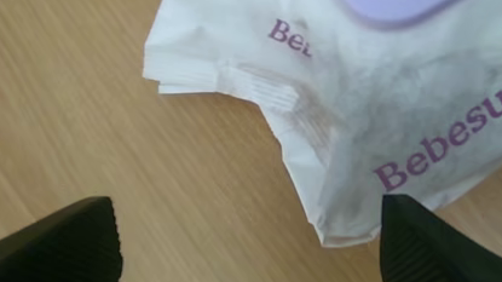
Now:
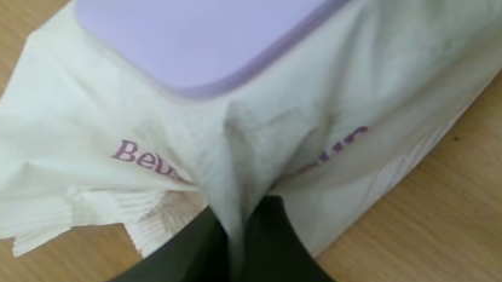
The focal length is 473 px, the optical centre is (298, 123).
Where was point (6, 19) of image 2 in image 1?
out of view
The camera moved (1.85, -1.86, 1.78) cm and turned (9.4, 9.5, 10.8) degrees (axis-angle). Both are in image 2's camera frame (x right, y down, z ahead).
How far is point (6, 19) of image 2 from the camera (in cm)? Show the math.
Match in image 1: out of view, so can't triangulate
Estimated depth ≈ 23.2 cm
